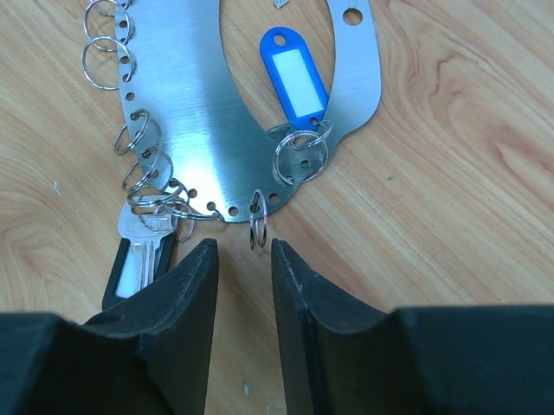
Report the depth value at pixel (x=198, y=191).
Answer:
About 15.6 cm.
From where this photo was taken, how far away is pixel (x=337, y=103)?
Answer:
About 16.4 cm.
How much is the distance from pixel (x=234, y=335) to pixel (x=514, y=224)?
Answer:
About 12.3 cm.
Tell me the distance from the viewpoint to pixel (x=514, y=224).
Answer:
About 15.9 cm.
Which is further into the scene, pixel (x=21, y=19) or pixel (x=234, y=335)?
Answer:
Pixel (x=21, y=19).
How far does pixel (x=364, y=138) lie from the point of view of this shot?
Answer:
About 16.4 cm.
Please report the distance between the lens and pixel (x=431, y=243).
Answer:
About 15.6 cm.
